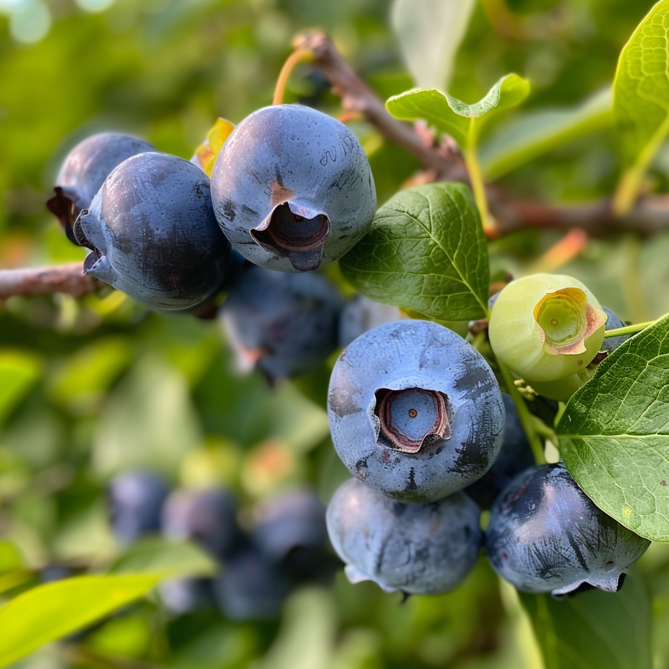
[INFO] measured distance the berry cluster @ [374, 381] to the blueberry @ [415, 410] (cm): 0.4
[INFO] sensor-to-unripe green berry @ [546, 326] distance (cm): 9.3
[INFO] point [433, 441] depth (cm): 8.6
